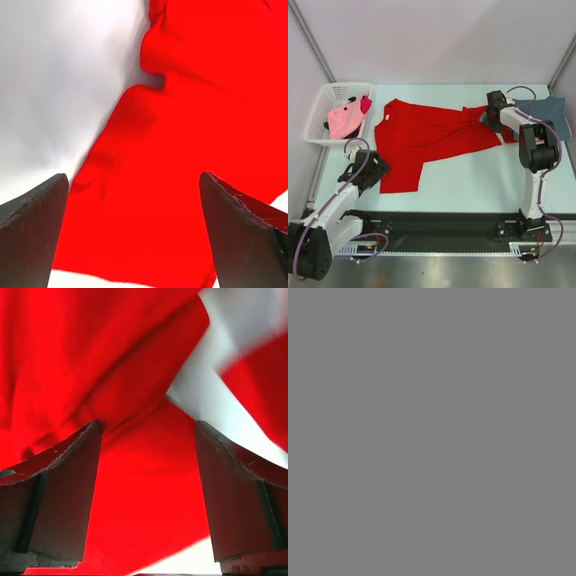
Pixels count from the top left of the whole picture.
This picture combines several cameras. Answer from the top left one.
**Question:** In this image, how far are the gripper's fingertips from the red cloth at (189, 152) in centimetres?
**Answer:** 6.5 centimeters.

